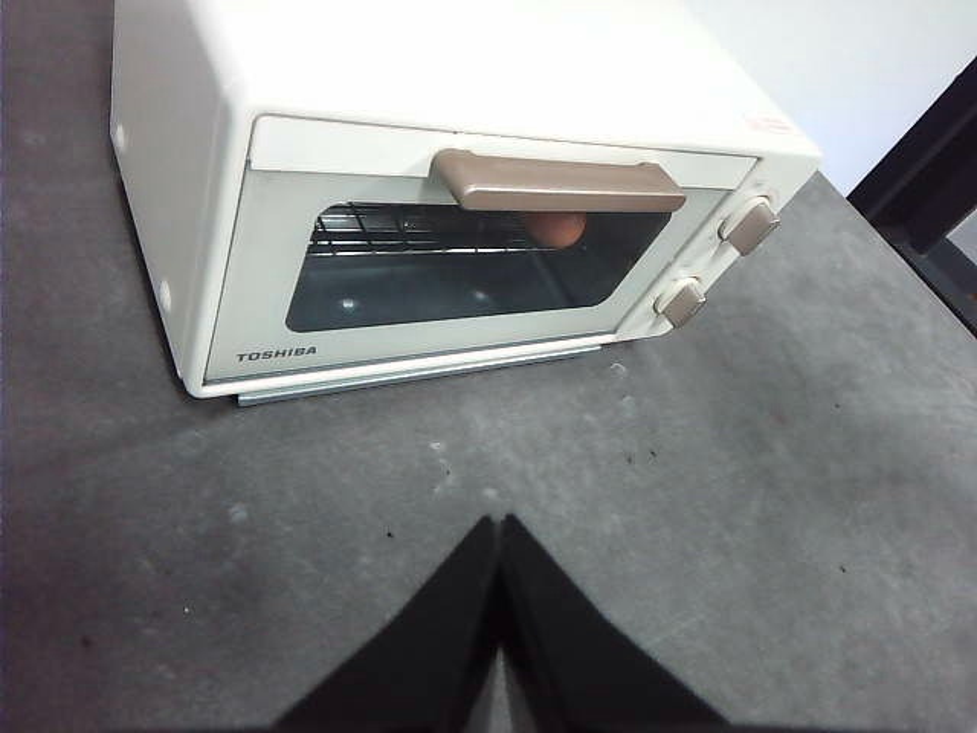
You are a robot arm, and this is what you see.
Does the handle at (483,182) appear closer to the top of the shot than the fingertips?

yes

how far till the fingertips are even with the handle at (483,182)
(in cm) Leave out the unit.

18.4

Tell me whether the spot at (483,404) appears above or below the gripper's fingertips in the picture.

above

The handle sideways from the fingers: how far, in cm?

0.8 left

